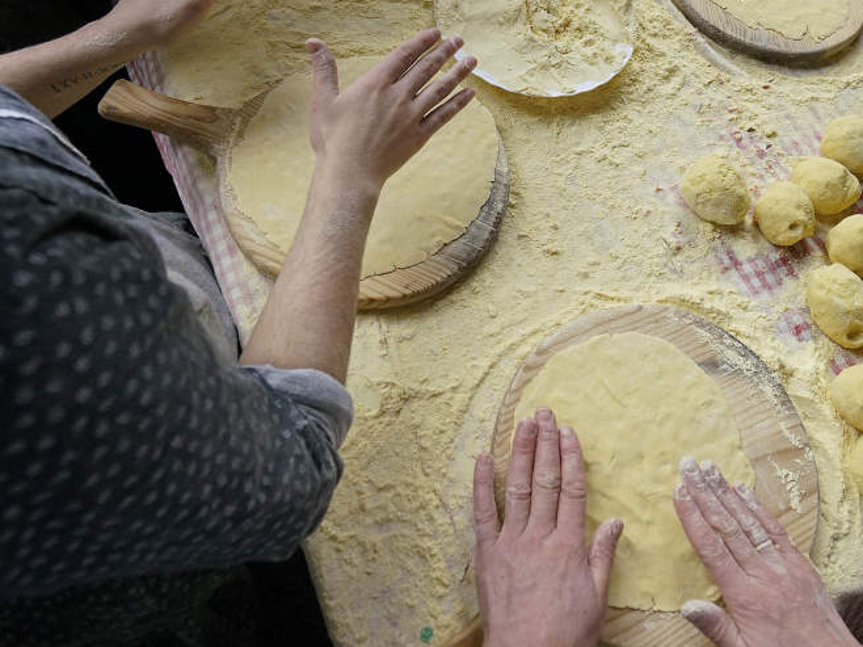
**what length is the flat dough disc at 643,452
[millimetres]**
Around 176 millimeters

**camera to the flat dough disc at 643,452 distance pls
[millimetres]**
Around 603 millimeters

